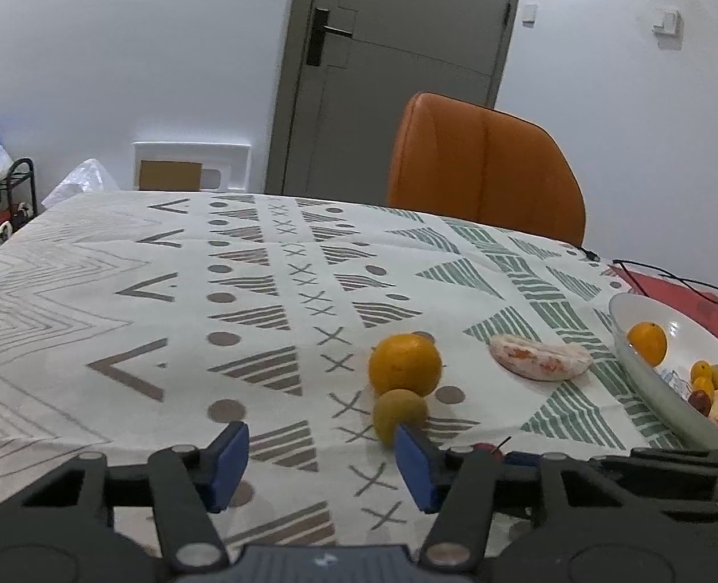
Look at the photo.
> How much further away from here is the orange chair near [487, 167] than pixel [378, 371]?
About 601 mm.
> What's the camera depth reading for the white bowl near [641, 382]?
About 259 mm.
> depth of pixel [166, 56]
About 1304 mm.
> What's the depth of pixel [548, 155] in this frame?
About 827 mm.
